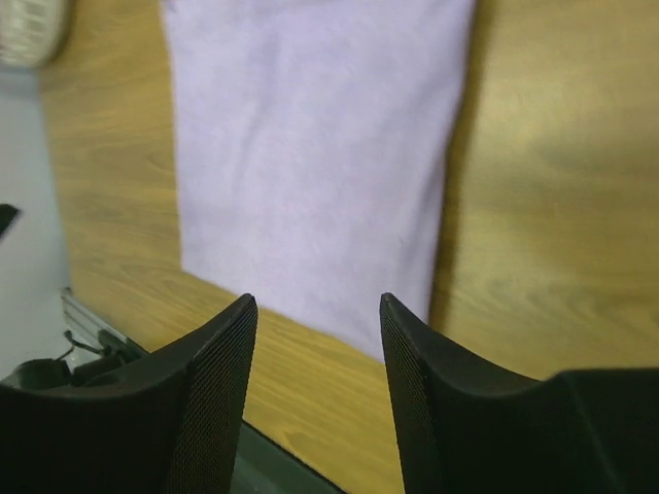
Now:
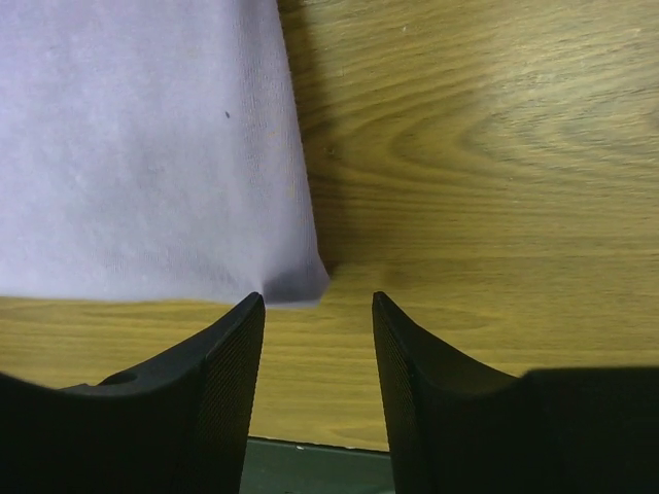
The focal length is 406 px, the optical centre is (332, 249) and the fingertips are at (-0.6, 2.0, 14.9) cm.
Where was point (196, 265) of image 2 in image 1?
[353, 317]
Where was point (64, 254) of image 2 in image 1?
[287, 285]
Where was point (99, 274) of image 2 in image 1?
[298, 303]
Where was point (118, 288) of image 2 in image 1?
[303, 315]
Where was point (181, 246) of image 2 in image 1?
[350, 303]
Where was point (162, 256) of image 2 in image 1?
[337, 306]
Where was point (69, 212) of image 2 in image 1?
[302, 264]
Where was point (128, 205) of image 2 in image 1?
[334, 271]
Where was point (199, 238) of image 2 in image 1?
[362, 301]
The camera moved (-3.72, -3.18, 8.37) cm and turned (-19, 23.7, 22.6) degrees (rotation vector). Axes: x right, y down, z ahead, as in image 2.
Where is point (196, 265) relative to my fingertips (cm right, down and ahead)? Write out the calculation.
In image 1: (353, 317)
Lens distortion: small
Without the rotation = (353, 317) rotated by (19, -23.7, -22.6) degrees = (180, 204)
Disparity in y = 204 − 265 = -61 px
Pixels from centre = 204 − 249 = -45 px
Depth = (focal length × move down − pixels from centre × move ahead) ÷ disparity = (406 × (-3.18) − (-45) × 8.37) ÷ (-61) = (-1291.08 − (-376.65)) ÷ (-61) = -914.43 ÷ (-61) = 15.0 cm
Right of the camera = (x − centre x) × depth ÷ focal length = (196 − 332) × 15.0 ÷ 406 = -5.0 cm
Down from the camera = (y − centre y) × depth ÷ focal length = (265 − 249) × 15.0 ÷ 406 = 0.6 cm
Offset = (right, down, depth) − fingertips = (-5.0, 0.6, 15.0) − (-0.6, 2.0, 14.9) = (-4.4, -1.4, 0.1) cm
Between the fingers? maybe
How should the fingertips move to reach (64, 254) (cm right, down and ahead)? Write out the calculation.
In image 1: (287, 285)
Lens distortion: small
Without the rotation = (287, 285) rotated by (19, -23.7, -22.6) degrees = (90, 200)
Disparity in y = 200 − 254 = -54 px
Pixels from centre = 200 − 249 = -49 px
Depth = (focal length × move down − pixels from centre × move ahead) ÷ disparity = (406 × (-3.18) − (-49) × 8.37) ÷ (-54) = (-1291.08 − (-410.13)) ÷ (-54) = -880.95 ÷ (-54) = 16.3 cm
Right of the camera = (x − centre x) × depth ÷ focal length = (64 − 332) × 16.3 ÷ 406 = -10.8 cm
Down from the camera = (y − centre y) × depth ÷ focal length = (254 − 249) × 16.3 ÷ 406 = 0.2 cm
Offset = (right, down, depth) − fingertips = (-10.8, 0.2, 16.3) − (-0.6, 2.0, 14.9) = (-10.2, -1.8, 1.4) cm
Between the fingers? no
